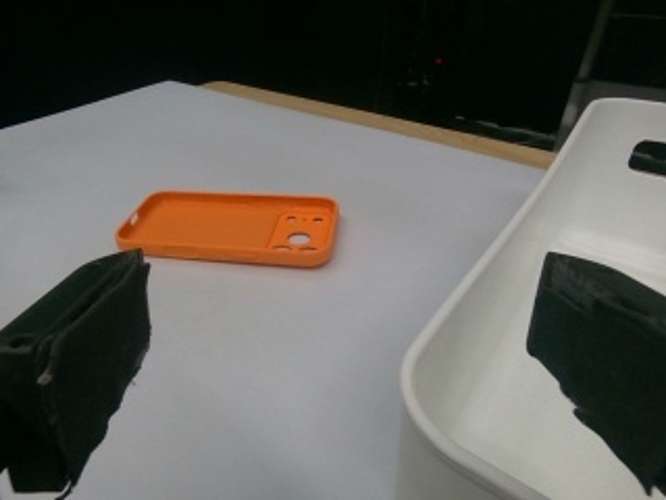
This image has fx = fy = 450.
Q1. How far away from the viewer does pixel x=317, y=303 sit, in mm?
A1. 268 millimeters

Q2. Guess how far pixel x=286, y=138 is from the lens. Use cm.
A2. 47.9 centimeters

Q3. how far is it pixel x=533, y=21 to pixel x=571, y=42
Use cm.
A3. 15.0 centimeters

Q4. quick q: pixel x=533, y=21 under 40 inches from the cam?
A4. no

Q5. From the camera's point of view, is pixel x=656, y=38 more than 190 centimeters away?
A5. no

